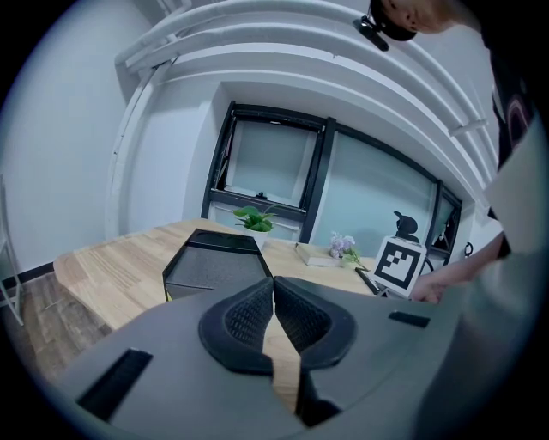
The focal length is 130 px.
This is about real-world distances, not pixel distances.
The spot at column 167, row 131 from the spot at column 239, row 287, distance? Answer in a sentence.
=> Measured in 3D, the distance from the spot at column 167, row 131 to the spot at column 239, row 287 is 128.6 cm.
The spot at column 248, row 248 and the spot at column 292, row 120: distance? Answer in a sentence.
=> The distance separating the spot at column 248, row 248 and the spot at column 292, row 120 is roughly 110.9 cm.
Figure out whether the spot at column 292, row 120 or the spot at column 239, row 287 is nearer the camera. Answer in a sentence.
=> Comparing how far the spot at column 239, row 287 and the spot at column 292, row 120 are from the camera, the nearer is the spot at column 239, row 287.
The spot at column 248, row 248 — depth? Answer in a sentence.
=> The spot at column 248, row 248 sits 36.4 cm from the camera.
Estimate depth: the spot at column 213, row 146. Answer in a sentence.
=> Looking through the camera, the spot at column 213, row 146 is about 95.6 cm away.
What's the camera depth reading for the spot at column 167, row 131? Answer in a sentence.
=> Looking through the camera, the spot at column 167, row 131 is about 74.7 cm away.
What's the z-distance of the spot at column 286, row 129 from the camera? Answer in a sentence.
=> The depth at the spot at column 286, row 129 is 109.1 cm.
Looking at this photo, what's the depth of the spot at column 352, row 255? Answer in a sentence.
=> Looking through the camera, the spot at column 352, row 255 is about 50.6 cm away.
